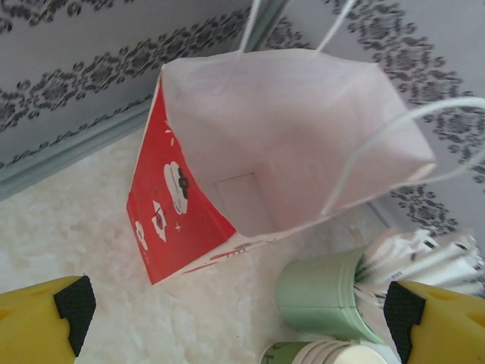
**Could you estimate how far the red-flowered bag near column 179, row 201 is from the fingertips of the gripper?
A: 7 centimeters
B: 13 centimeters**
B: 13 centimeters

